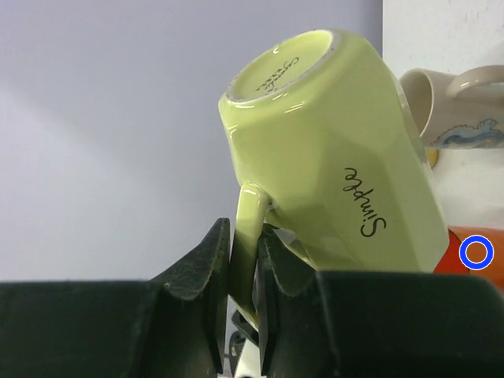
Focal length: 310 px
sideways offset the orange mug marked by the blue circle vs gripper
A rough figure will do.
right by 252 mm
